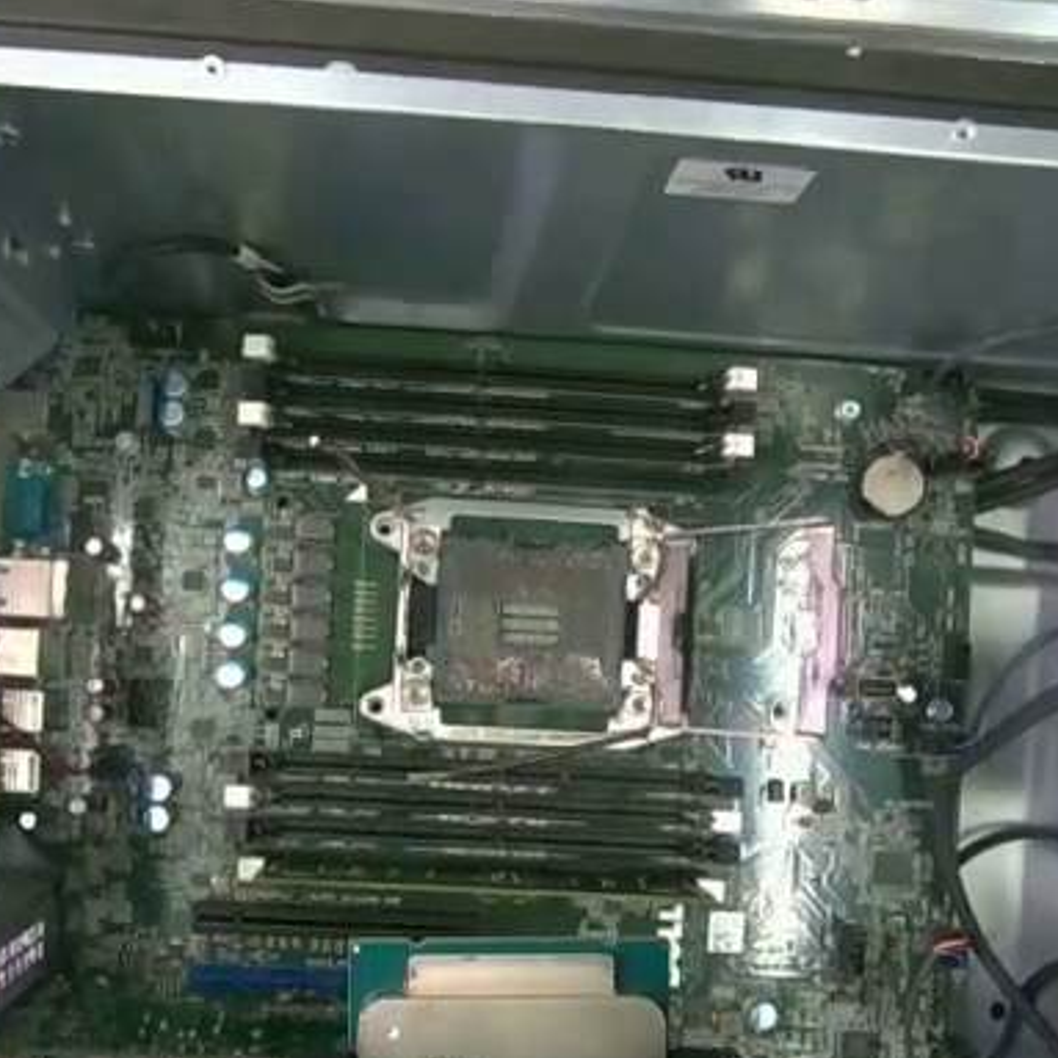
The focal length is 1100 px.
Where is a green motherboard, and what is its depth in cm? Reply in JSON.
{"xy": [443, 636], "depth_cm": 34.5}
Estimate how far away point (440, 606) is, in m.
0.344
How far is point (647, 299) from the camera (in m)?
0.316
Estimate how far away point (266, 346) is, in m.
0.328
